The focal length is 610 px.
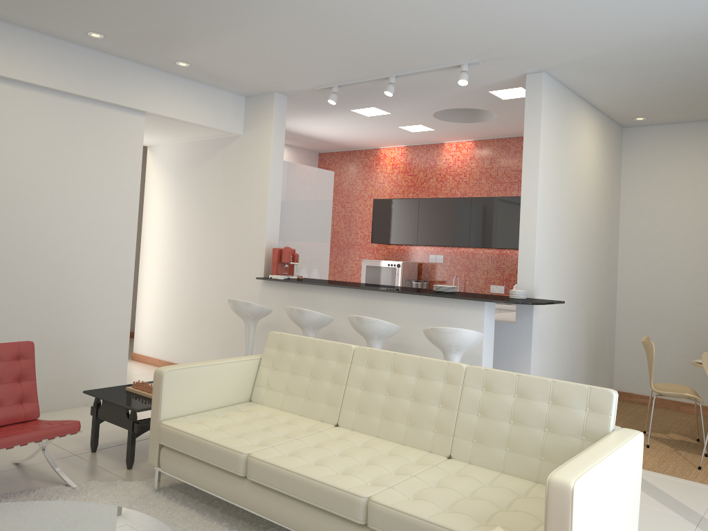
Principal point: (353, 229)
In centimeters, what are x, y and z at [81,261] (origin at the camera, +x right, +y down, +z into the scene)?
(-244, 28, 548)

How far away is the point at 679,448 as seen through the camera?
526cm

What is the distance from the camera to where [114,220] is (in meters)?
5.72

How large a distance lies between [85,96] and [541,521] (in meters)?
4.87

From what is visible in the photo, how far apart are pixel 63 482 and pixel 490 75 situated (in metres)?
4.60

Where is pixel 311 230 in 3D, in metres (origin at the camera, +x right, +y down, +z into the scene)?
(-0.51, 0.01, 7.27)

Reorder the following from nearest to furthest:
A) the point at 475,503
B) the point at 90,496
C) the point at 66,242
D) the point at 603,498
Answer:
1. the point at 603,498
2. the point at 475,503
3. the point at 90,496
4. the point at 66,242

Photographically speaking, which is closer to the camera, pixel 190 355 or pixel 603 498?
pixel 603 498

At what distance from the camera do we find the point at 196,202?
724 centimetres

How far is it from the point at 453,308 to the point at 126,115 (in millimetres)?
3525

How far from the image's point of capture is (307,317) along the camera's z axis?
5321 millimetres

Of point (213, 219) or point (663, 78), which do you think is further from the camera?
point (213, 219)

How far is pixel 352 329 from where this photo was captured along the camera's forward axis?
5659 millimetres

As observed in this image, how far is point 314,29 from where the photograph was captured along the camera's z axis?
466 cm

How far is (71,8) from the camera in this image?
4.51 meters

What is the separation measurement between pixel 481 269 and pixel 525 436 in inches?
210

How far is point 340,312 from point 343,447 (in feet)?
8.07

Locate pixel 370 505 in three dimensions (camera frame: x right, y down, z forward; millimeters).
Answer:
(73, 1196, 2654)

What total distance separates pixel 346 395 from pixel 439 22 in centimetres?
266

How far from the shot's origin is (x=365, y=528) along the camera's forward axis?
8.84 feet

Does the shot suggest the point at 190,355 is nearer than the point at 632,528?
No

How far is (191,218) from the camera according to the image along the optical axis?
7.28 metres

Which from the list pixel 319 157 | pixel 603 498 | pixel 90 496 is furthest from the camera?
pixel 319 157
